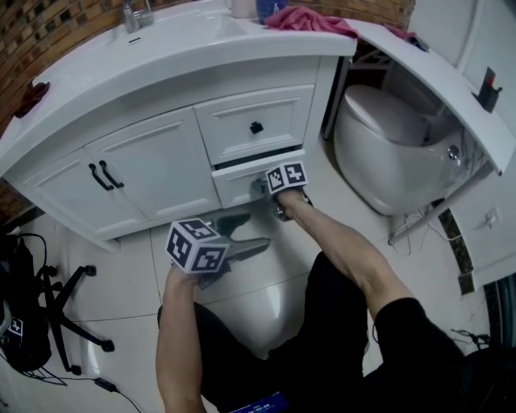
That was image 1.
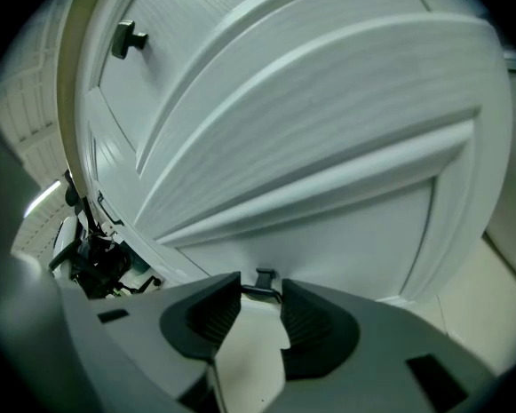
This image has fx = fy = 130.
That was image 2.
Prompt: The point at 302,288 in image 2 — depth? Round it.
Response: approximately 3 in

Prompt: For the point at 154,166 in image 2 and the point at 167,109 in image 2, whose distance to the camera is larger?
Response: the point at 154,166 in image 2

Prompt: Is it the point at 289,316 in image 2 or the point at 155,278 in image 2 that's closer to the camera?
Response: the point at 289,316 in image 2

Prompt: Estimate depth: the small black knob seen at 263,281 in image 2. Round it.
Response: approximately 4 in

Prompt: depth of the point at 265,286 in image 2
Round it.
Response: approximately 4 in

